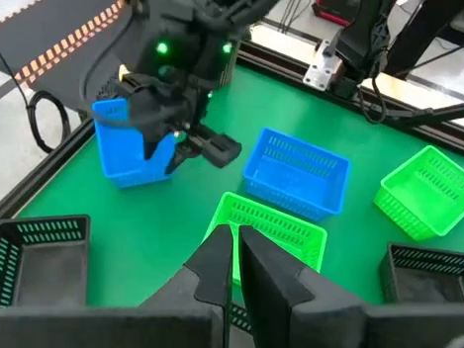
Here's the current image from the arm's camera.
Could you tell me how far to the left or right the blue basket located at x=129, y=148 is from the fingers in centimeters?
Answer: left: 14.0
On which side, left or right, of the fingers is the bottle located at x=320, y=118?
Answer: Bottle not visible
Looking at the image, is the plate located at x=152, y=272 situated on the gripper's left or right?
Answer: Not visible
